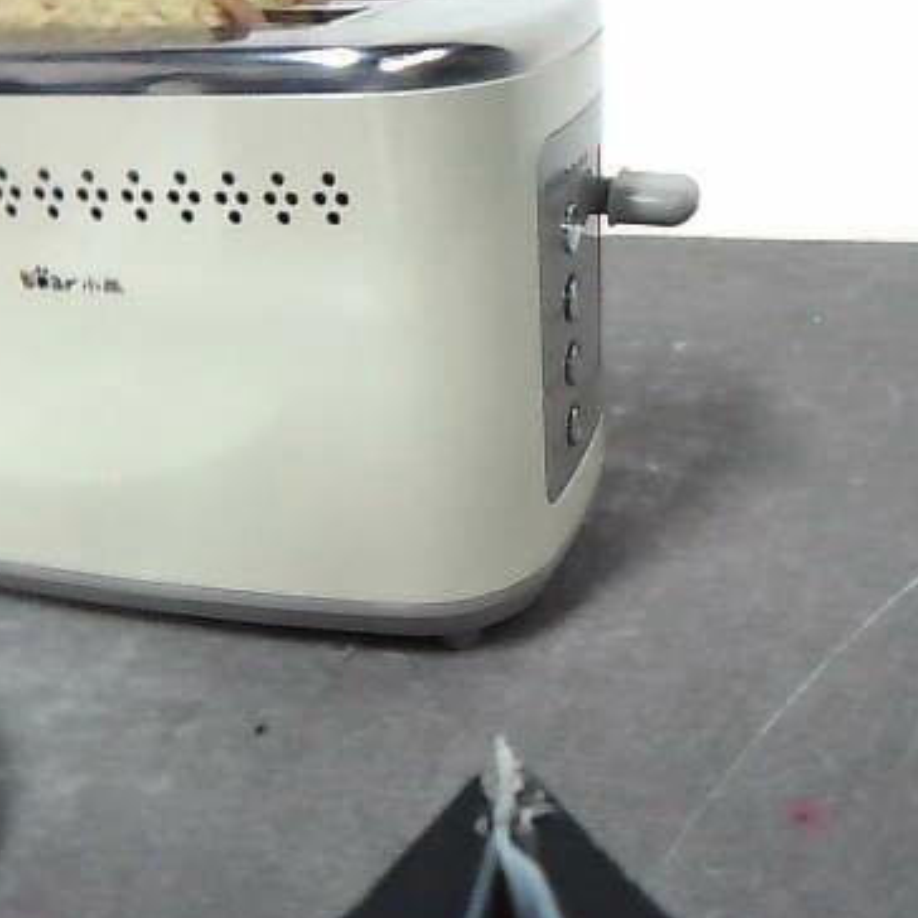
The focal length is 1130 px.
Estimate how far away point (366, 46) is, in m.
0.270
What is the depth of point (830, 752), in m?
0.318
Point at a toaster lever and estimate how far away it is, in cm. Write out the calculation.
Pixel: (639, 197)
Edges: (602, 195), (697, 201)
Apparent size = √((697 - 602)² + (201 - 195)²) = 95 px
Real size ≈ 3.0 cm
Depth = focal length × real size / apparent size = 1130 × 3.0 / 95 = 35.7 cm
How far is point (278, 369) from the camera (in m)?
0.313
